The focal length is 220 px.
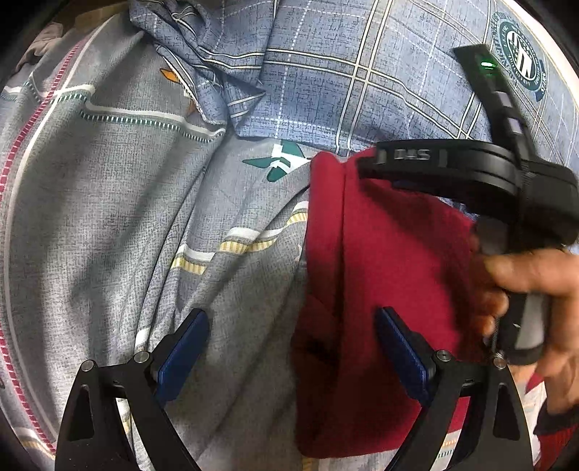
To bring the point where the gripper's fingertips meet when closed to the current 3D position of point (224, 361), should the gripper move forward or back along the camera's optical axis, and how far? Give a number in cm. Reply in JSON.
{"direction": "back", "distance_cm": 3.1}

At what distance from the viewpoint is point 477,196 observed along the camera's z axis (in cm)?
7.6

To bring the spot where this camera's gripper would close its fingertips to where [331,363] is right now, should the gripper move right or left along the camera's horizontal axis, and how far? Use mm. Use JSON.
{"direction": "right", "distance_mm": 21}

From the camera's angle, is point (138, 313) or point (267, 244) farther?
point (267, 244)

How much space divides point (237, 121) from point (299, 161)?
8.2 centimetres

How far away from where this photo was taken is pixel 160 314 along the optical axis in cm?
10.2

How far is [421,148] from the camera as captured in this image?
8.7cm

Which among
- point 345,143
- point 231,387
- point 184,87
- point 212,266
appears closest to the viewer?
point 231,387

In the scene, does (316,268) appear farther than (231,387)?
Yes

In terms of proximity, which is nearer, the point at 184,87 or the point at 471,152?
the point at 471,152

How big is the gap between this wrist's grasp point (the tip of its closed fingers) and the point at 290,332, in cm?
1.7

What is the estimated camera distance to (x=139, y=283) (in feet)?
0.340

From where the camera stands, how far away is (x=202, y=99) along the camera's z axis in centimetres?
17.8

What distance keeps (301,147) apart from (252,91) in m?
0.086

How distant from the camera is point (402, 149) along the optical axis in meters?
0.097

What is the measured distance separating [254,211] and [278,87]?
0.163 m

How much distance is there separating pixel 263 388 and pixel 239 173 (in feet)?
0.577

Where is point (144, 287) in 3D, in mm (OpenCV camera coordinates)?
(-81, 23, 104)

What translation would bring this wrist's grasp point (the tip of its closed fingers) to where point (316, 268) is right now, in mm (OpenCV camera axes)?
(15, -22, 2)

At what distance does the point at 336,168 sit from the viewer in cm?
16.2

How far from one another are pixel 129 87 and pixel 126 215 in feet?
0.353

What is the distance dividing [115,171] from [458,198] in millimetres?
202

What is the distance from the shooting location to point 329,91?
19.8cm

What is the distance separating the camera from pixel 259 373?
102 millimetres

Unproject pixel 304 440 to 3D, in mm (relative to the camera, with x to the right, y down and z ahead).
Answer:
(7, 101, 85)

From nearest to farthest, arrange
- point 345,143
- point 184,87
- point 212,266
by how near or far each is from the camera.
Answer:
point 212,266, point 184,87, point 345,143

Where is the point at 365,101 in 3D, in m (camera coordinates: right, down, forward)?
(0.079, -0.156, 0.197)
